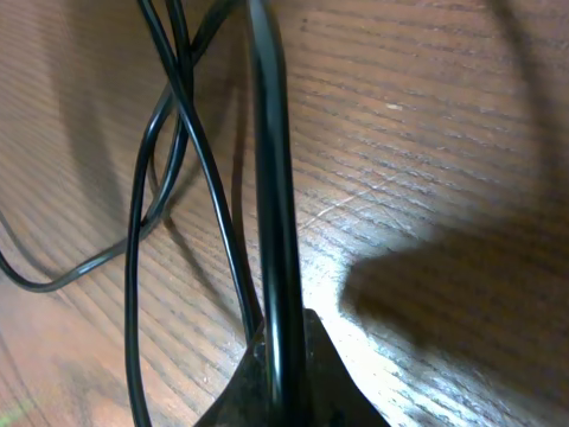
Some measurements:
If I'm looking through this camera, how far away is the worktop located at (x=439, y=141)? Roughly 9.5 centimeters.
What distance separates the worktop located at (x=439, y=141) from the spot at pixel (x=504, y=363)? Roughly 5.5 centimeters.
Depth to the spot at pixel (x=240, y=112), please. Roughly 12.7 centimeters.
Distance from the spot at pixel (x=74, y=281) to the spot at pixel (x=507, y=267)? Roughly 18.2 centimeters.
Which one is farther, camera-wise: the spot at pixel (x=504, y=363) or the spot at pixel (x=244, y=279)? The spot at pixel (x=244, y=279).
